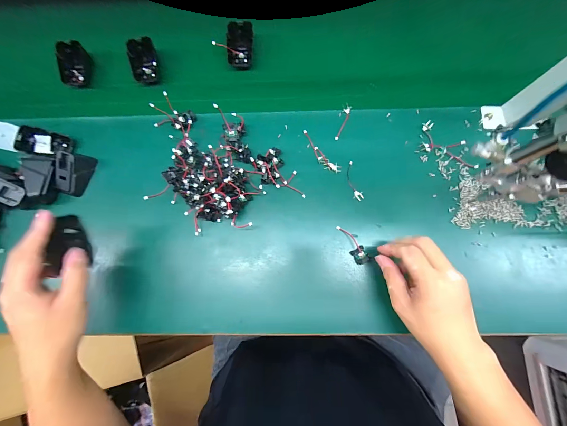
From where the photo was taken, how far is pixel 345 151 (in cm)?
42.7

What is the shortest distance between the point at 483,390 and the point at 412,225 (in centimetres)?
21.2

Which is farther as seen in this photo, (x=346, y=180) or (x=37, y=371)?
(x=346, y=180)

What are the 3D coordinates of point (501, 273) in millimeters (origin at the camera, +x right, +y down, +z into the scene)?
(320, 88, 389)

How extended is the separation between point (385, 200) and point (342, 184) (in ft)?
0.24

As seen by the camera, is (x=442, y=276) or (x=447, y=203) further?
(x=447, y=203)

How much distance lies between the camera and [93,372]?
1.401ft

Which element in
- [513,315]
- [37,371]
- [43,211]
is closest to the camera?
[37,371]

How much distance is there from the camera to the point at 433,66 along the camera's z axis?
0.51 m

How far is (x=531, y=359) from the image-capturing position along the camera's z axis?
67.2 centimetres

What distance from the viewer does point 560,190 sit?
215mm

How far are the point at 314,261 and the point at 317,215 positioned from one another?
7.0 centimetres

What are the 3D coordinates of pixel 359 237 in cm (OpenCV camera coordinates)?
(11.6, 3.7, 40.6)

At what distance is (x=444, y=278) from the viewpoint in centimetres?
29.4

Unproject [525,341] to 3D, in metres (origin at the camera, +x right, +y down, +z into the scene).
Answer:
(0.632, 0.335, 0.693)

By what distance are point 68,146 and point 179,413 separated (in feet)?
1.70

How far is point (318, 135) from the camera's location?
17.02 inches

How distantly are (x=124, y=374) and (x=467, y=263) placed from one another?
60.0 cm

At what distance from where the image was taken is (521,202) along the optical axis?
39.9 centimetres

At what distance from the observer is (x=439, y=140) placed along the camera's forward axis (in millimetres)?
422

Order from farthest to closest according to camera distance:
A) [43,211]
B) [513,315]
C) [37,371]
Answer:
1. [513,315]
2. [43,211]
3. [37,371]

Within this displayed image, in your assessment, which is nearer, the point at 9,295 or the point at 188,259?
the point at 9,295

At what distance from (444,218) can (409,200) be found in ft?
0.19
